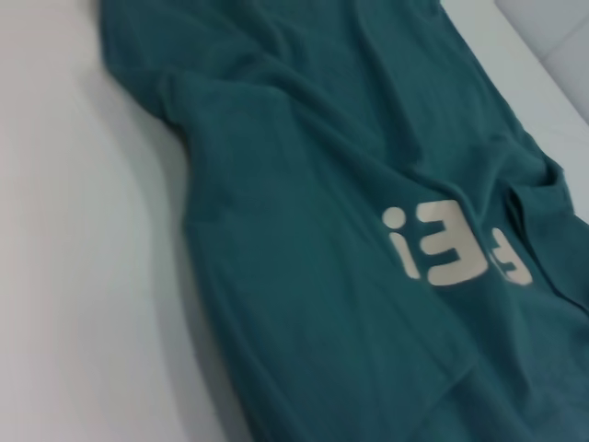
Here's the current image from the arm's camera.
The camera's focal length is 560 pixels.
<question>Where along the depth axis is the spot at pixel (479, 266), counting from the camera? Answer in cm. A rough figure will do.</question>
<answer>Approximately 34 centimeters.</answer>
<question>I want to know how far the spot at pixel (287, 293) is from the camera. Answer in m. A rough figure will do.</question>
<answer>Approximately 0.26 meters.</answer>
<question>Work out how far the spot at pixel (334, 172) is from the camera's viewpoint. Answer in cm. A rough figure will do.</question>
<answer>Approximately 34 centimeters.</answer>
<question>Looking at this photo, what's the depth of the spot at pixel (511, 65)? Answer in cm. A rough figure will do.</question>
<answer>Approximately 80 centimeters.</answer>
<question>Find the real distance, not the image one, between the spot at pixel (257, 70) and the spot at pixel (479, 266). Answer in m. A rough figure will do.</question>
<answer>Approximately 0.18 meters.</answer>
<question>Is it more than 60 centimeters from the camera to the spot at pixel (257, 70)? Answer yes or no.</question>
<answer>No.</answer>
